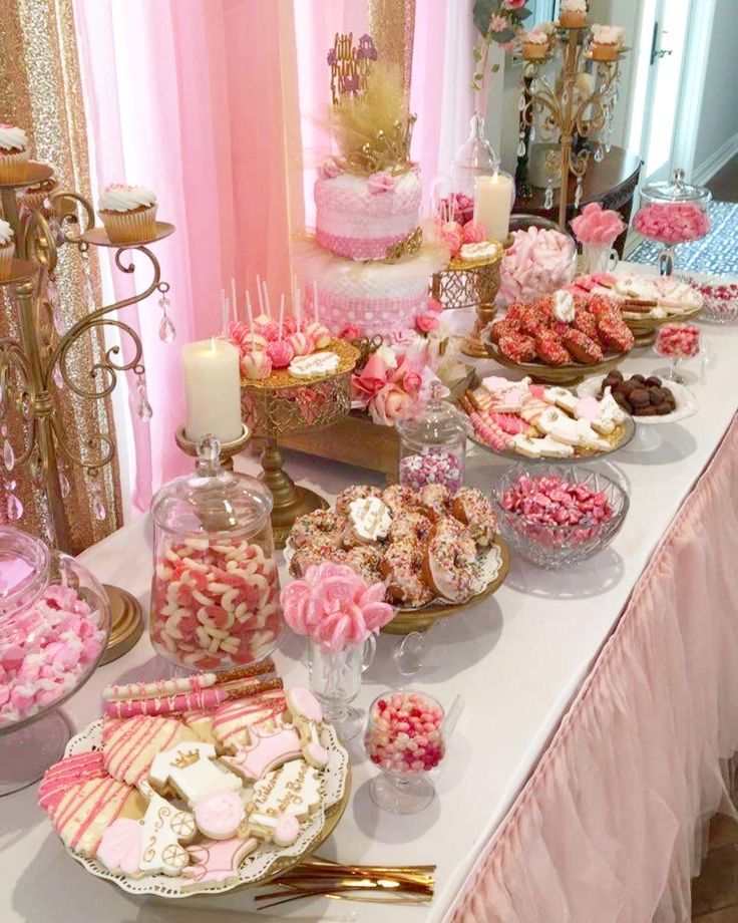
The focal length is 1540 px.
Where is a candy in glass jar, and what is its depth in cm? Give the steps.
Location: (214, 569)
Edge pixels: (210, 436), (216, 669)
Span in pixels = sqrt((216 - 210)**2 + (669 - 436)**2) = 233 px
True span ~ 27.8 cm
Depth = focal length * true span / span in pixels = 1540 * 27.8 / 233 = 183.7 cm
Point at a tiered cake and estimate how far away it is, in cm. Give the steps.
Location: (369, 204)
Edge pixels: (363, 38), (375, 333)
Span in pixels = sqrt((375 - 363)**2 + (333 - 38)**2) = 295 px
True span ~ 43.4 cm
Depth = focal length * true span / span in pixels = 1540 * 43.4 / 295 = 226.6 cm
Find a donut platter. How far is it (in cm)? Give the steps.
Location: (408, 548)
Edge pixels: (292, 530), (506, 562)
Span in pixels = sqrt((506 - 292)**2 + (562 - 530)**2) = 216 px
True span ~ 27.5 cm
Depth = focal length * true span / span in pixels = 1540 * 27.5 / 216 = 196.1 cm
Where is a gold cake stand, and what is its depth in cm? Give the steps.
Location: (293, 417)
Edge pixels: (275, 544), (331, 341)
Span in pixels = sqrt((331 - 275)**2 + (544 - 341)**2) = 211 px
True span ~ 28.8 cm
Depth = focal length * true span / span in pixels = 1540 * 28.8 / 211 = 210.2 cm
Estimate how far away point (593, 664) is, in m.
1.997
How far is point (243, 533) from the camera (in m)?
1.831
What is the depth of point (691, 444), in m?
2.482
